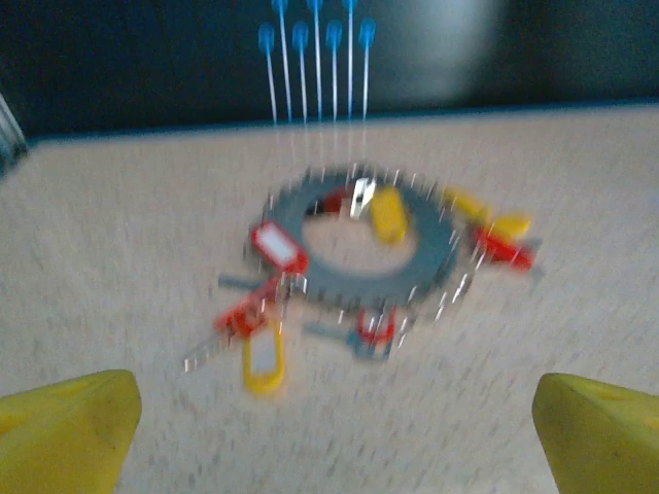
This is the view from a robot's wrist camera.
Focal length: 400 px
[request] Work out which of the yellow-headed key at (264, 360) and pixel (93, 431) is closer to the camera. Answer in a sentence.
[reply] Pixel (93, 431) is closest.
[request] From the camera, how far is pixel (323, 177)? Answer in a sentence.
[reply] I'd say 34 centimeters.
[request] Need depth of pixel (378, 28) from the camera. Answer in a sentence.
[reply] It's roughly 44 centimeters from the lens.
[request] Answer this for the image: pixel (399, 176) closer to the camera than pixel (484, 385)?
[reply] No.
[request] Kindly provide the distance between the yellow-headed key at (264, 360) and pixel (462, 381). Tell me briefly.
[reply] Around 11 centimeters.
[request] camera to pixel (462, 381) distance pls
Tell me briefly.
[reply] About 21 centimeters.
